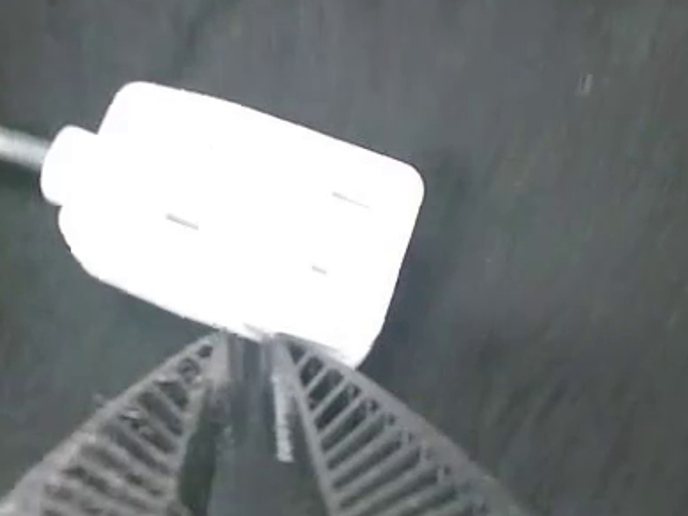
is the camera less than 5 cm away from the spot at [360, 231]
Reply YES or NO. NO
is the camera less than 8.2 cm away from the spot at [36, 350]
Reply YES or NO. NO
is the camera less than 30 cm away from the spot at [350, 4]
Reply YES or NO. YES
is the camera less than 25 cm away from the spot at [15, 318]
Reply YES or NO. YES
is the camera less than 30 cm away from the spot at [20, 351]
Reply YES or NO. YES
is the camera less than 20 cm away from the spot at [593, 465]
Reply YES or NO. YES
